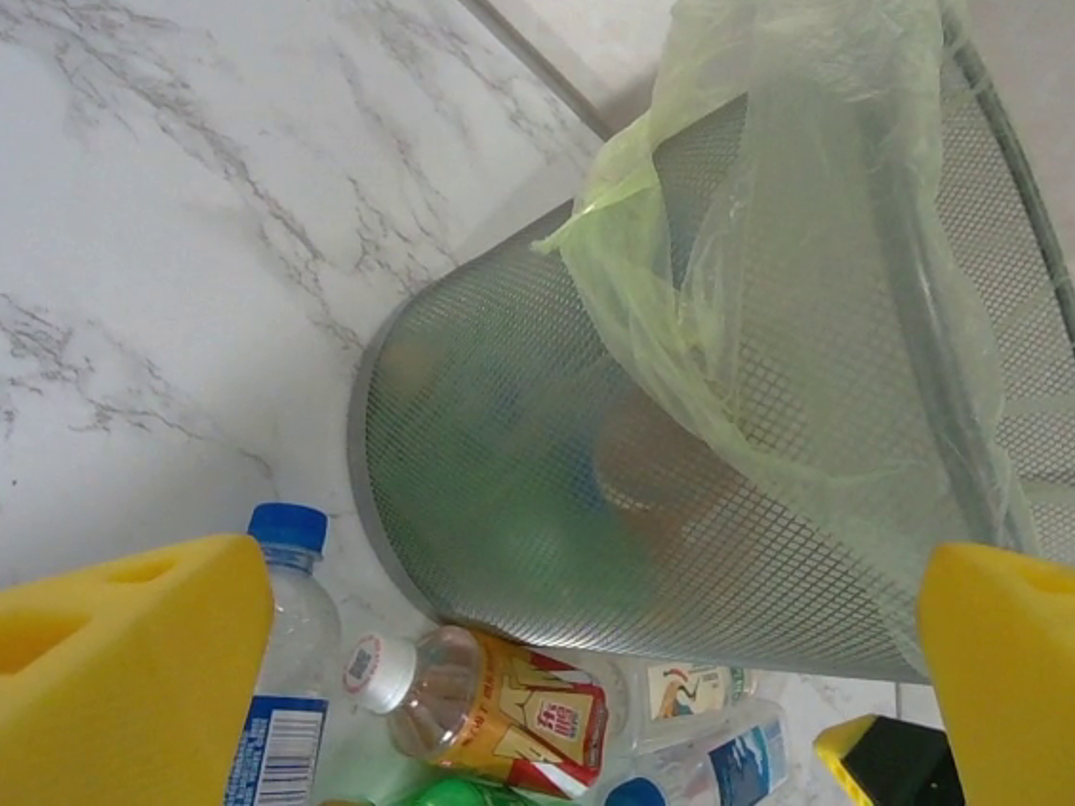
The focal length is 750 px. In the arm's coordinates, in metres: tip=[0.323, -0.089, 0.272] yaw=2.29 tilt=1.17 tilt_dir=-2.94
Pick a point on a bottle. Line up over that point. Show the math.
Bottle: at (494, 709)
Where the gripper would land: (19, 628)
Offset right in the image ≈ 0.168 m
Offset up in the image ≈ -0.026 m
Image right, in the arm's axes = (cos(yaw), sin(yaw)) = (cos(2.29), sin(2.29)) = (-0.659, 0.752)
Image up, in the arm's axes = (-sin(yaw), cos(yaw)) = (-0.752, -0.659)
Move = offset right × image right + offset up × image up = 0.168 × (-0.659, 0.752) + (-0.026) × (-0.752, -0.659) = (-0.091, 0.143) m
Goal = tip + move = (0.323, -0.089) + (-0.091, 0.143) = (0.232, 0.054) m
Length of the move = √((-0.091)² + 0.143²) = 0.169 m
Lined up to begin with (within 0.02 m)? 0.169 ≥ 0.02, so no
